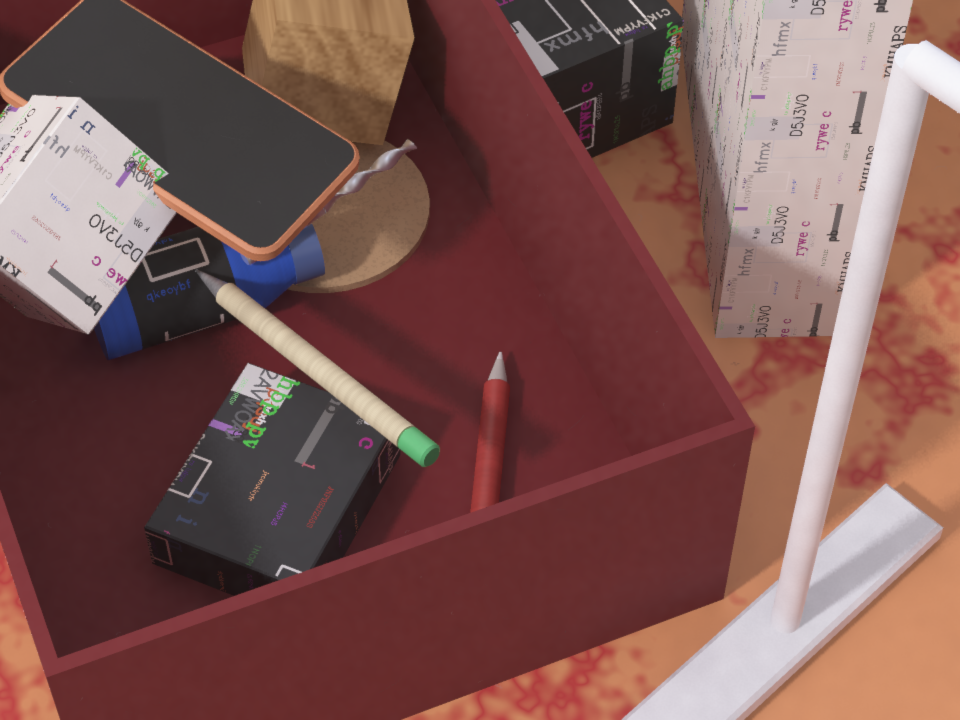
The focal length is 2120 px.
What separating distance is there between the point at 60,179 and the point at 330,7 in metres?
0.164

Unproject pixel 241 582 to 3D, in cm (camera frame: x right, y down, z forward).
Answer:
(-9.4, 8.7, 83.5)

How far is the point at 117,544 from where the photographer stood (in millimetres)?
862

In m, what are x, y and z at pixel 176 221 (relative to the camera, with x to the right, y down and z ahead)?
(-0.138, -0.063, 0.966)

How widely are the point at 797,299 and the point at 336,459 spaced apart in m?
0.212

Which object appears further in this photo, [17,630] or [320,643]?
[17,630]

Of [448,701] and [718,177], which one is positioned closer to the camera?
[448,701]

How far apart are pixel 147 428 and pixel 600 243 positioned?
0.692 feet

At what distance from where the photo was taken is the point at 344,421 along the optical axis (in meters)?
0.864

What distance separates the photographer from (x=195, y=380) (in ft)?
2.992

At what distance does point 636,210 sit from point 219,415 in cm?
22.8

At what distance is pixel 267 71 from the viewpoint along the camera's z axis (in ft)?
3.062

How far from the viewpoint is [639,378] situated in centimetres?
84.5

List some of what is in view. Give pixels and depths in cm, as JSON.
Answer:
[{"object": "box", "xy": [72, 211], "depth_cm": 83.6}, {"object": "bottle", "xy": [183, 296], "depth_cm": 89.5}]

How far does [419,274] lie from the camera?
94.8 centimetres

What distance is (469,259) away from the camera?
953 mm

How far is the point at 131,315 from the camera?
2.921ft
